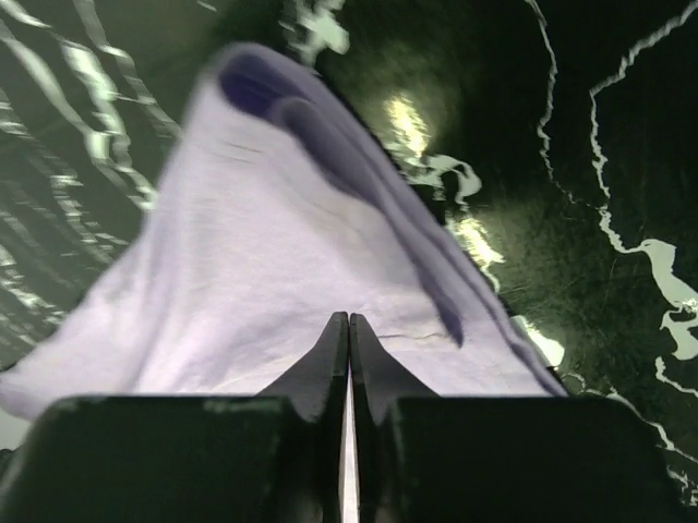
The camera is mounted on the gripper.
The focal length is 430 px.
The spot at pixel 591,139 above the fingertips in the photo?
yes
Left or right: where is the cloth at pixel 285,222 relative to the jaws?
left
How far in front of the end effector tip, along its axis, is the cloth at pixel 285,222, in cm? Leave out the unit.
3.6
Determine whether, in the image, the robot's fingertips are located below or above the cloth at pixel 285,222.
below
